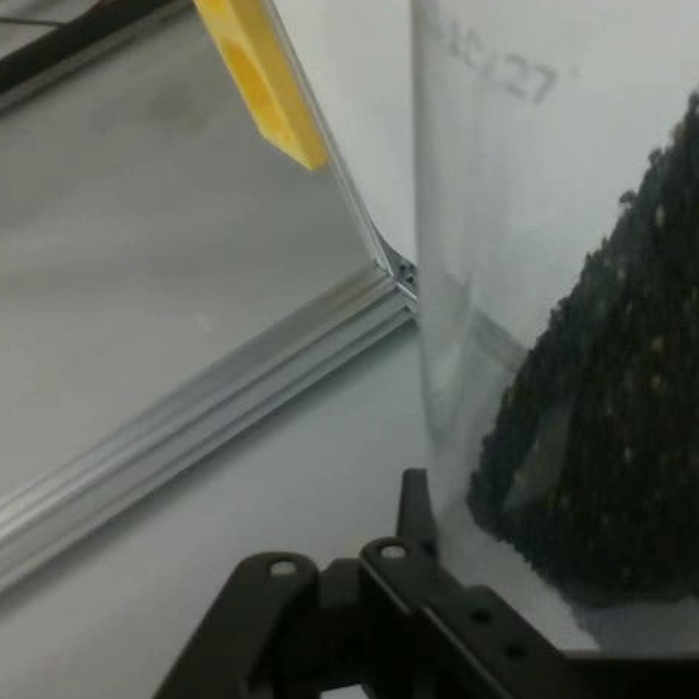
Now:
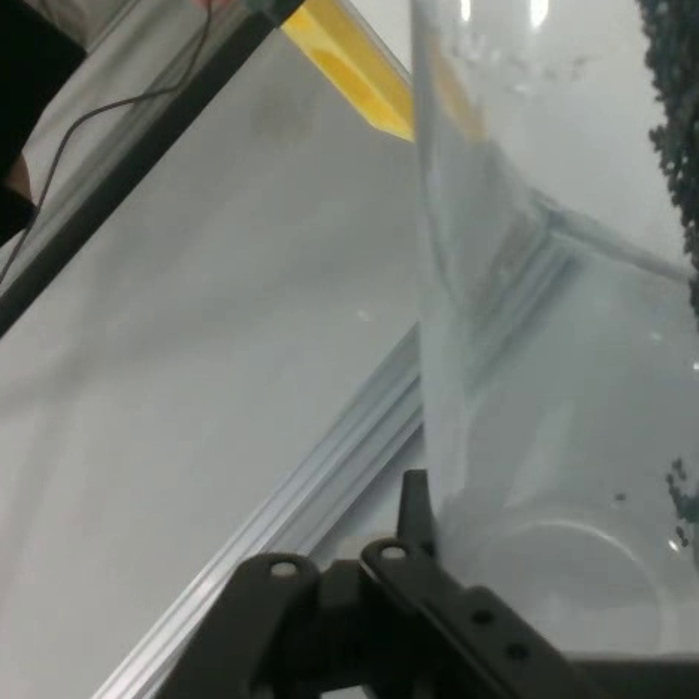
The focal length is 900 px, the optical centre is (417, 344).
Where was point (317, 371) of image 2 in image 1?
[137, 363]
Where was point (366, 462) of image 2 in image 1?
[158, 465]
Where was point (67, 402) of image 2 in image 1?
out of view
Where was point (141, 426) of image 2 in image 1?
out of view
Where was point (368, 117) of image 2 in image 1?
[261, 124]
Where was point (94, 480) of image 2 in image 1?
out of view
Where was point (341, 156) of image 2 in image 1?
[227, 161]
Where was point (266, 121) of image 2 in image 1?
[162, 108]
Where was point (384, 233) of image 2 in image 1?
[248, 247]
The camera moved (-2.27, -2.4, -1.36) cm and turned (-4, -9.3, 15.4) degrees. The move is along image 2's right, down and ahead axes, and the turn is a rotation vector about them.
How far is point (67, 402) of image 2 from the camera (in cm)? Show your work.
Same point in image 1: out of view, so can't triangulate
Depth by eye ≈ 148.9 cm
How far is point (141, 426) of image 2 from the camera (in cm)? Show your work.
Same point in image 1: out of view, so can't triangulate
Depth by eye ≈ 132.2 cm
